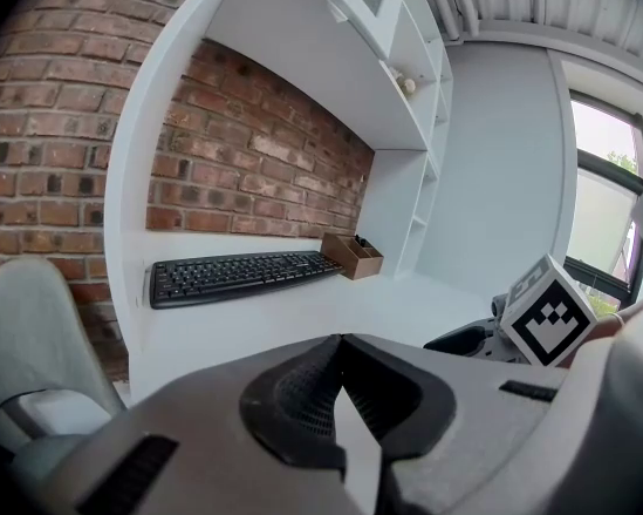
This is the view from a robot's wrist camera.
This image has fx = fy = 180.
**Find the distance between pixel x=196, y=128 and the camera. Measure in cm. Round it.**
31cm

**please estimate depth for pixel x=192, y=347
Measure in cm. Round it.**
18cm

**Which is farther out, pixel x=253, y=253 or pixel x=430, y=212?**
pixel x=430, y=212

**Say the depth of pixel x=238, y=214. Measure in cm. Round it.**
47cm

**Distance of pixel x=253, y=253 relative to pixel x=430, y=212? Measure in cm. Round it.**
82cm

